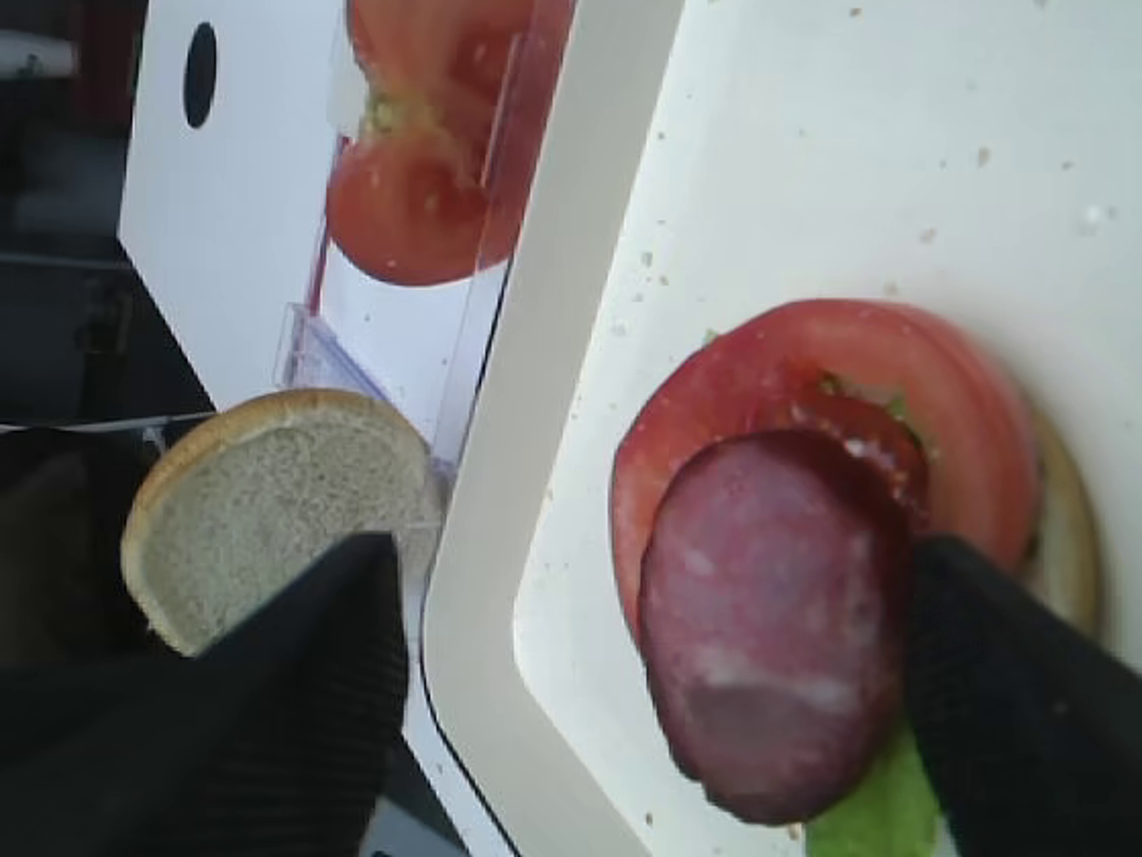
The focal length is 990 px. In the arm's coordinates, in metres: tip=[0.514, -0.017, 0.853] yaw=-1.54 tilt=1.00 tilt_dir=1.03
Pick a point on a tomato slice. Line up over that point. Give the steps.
Tomato slice: at (898, 407)
Going straight down, the gripper lands at: (845, 586)
Offset right in the image ~ -0.005 m (measured in the arm's xy plane; from this camera angle, the point appears right of the landing spot)
Offset up in the image ~ 0.025 m
Image right, in the arm's axes = (cos(yaw), sin(yaw)) = (cos(-1.54), sin(-1.54)) = (0.031, -1.000)
Image up, in the arm's axes = (-sin(yaw), cos(yaw)) = (1.000, 0.031)
Move = offset right * image right + offset up * image up = -0.005 * (0.031, -1.000) + 0.025 * (1.000, 0.031) = (0.025, 0.006) m
Target = tip + move = (0.514, -0.017) + (0.025, 0.006) = (0.539, -0.011) m
Length of the move = sqrt(0.025**2 + 0.006**2) = 0.026 m
Already lined up (within 0.02 m)? 0.026 >= 0.02, so no
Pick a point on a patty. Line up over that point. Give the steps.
Patty: at (775, 621)
Going straight down, the gripper lands at: (845, 586)
Offset right in the image ~ -0.011 m
Offset up in the image ~ -0.007 m
Image right, in the arm's axes = (cos(yaw), sin(yaw)) = (cos(-1.54), sin(-1.54)) = (0.031, -1.000)
Image up, in the arm's axes = (-sin(yaw), cos(yaw)) = (1.000, 0.031)
Move = offset right * image right + offset up * image up = -0.011 * (0.031, -1.000) + (-0.007) * (1.000, 0.031) = (-0.007, 0.011) m
Target = tip + move = (0.514, -0.017) + (-0.007, 0.011) = (0.507, -0.006) m
Length of the move = sqrt((-0.007)**2 + 0.011**2) = 0.013 m
Already lined up (within 0.02 m)? 0.013 < 0.02, so yes
